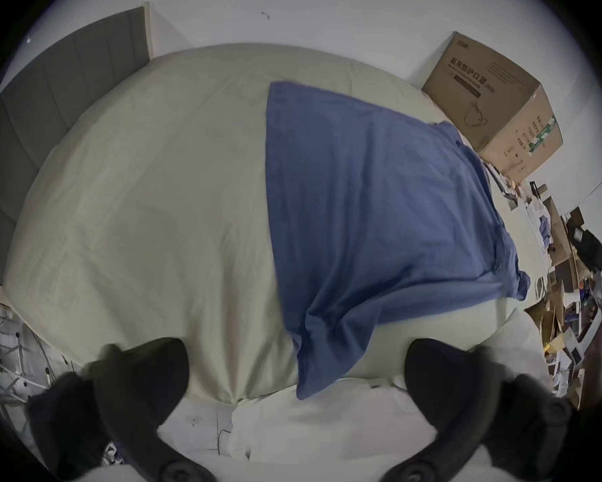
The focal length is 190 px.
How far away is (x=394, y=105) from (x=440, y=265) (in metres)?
0.485

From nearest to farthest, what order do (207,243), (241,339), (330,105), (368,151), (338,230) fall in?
(241,339)
(207,243)
(338,230)
(368,151)
(330,105)

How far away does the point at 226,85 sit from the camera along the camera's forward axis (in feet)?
1.018

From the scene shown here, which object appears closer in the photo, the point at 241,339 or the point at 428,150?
the point at 241,339

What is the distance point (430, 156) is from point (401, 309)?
350 mm

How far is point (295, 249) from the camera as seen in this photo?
0.191 m

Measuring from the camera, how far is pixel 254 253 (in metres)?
0.182

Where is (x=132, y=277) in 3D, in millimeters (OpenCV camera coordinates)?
(-169, 35, 141)

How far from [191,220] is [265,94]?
0.301 m

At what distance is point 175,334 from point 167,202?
5.51 inches

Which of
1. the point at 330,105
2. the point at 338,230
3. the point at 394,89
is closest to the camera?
the point at 338,230

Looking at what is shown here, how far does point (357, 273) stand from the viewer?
195 millimetres

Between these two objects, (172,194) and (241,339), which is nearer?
(241,339)

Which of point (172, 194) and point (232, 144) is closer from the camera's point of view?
point (172, 194)

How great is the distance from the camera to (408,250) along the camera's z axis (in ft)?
0.711

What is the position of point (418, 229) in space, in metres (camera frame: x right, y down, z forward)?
(0.160, -0.017, 0.232)

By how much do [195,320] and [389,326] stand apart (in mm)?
201

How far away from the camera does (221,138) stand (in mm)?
233

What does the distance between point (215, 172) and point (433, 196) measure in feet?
1.070

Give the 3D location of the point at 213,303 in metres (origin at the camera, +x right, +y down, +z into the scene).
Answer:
(-0.080, 0.056, 0.157)

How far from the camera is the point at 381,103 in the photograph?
0.404m

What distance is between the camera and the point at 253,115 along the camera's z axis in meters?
0.268

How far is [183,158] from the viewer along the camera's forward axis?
8.23 inches
